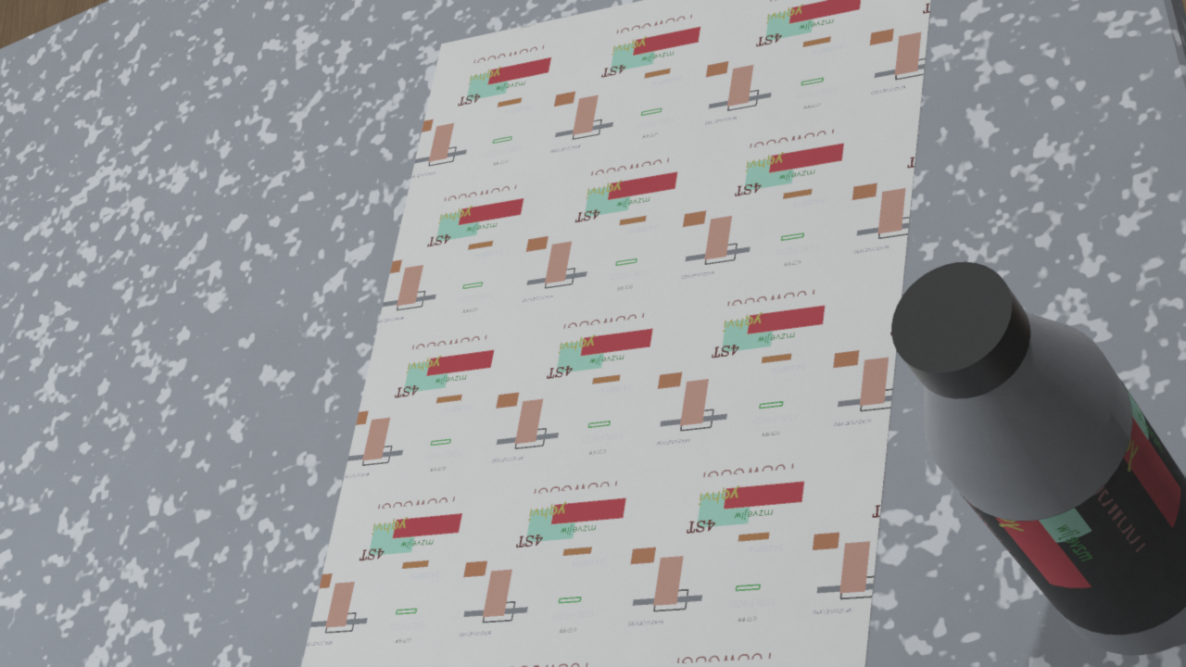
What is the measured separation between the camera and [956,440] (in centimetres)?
55.1

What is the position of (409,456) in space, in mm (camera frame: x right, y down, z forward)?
(-65, 43, 801)

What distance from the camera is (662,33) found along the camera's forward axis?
2.767 ft

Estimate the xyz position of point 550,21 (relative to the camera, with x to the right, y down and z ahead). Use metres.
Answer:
(-0.016, -0.121, 0.877)

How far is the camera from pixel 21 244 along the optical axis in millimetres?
973

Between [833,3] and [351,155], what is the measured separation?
0.21 meters

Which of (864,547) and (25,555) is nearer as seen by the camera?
(864,547)

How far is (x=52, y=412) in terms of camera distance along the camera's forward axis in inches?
35.74

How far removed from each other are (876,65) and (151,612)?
1.070 ft

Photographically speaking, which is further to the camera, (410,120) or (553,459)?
(410,120)

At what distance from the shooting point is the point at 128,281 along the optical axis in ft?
3.04

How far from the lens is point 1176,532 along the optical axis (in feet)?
1.95

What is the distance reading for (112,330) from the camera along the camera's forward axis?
0.92 m

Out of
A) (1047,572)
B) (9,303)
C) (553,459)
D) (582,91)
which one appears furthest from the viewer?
(9,303)

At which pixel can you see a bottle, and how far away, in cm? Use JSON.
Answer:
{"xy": [1051, 456], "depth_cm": 54.6}

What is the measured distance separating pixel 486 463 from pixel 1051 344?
28.2 cm

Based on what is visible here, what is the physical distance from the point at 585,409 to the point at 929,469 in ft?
0.43

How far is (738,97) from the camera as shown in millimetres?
808
